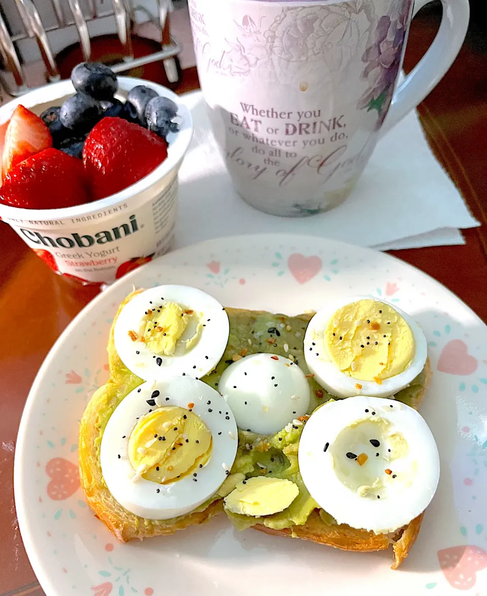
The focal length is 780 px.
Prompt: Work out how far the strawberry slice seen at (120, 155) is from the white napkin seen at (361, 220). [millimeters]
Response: 118 millimeters

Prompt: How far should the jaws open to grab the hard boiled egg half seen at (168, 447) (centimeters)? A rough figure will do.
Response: 4 centimeters

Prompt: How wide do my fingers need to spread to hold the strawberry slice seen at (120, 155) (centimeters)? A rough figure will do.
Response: 3 centimeters

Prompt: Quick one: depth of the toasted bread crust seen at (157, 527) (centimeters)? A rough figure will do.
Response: 26 centimeters

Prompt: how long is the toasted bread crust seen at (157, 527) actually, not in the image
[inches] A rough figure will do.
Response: 5 inches

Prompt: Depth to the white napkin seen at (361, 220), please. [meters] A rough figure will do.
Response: 0.35 meters

